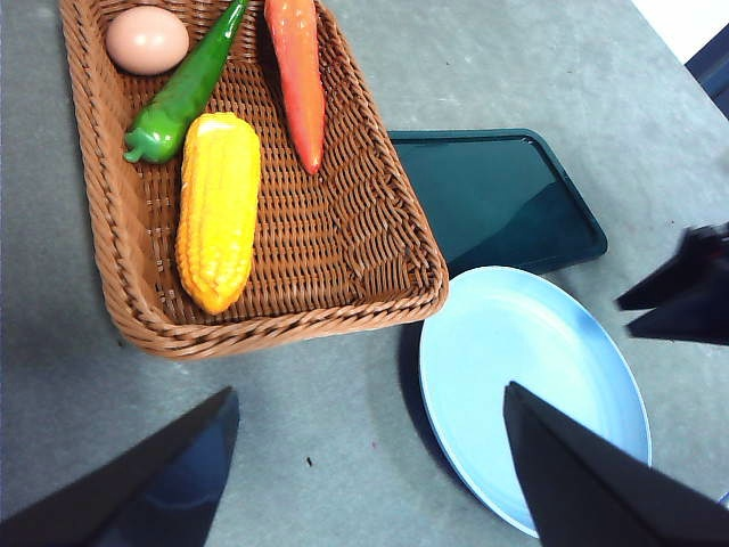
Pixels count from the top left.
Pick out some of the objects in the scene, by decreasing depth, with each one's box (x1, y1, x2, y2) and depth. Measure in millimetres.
dark green tray: [390, 129, 607, 277], 499 mm
light blue plate: [420, 267, 652, 537], 416 mm
red chili pepper: [264, 0, 325, 174], 390 mm
brown wicker basket: [60, 0, 448, 359], 376 mm
brown egg: [106, 6, 189, 75], 354 mm
green chili pepper: [124, 0, 247, 163], 319 mm
yellow corn cob: [177, 113, 260, 315], 315 mm

